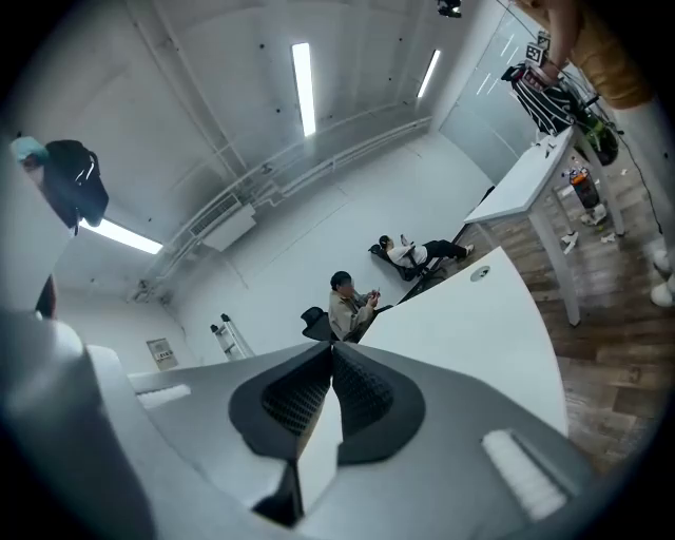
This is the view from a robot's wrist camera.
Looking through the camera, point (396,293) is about 2.48 m away.
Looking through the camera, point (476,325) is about 0.24 m away.
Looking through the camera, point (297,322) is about 2.36 m away.
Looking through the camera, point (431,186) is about 2.90 m away.
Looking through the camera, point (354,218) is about 2.73 m away.
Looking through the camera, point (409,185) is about 2.90 m away.
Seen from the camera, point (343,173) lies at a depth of 2.95 m.
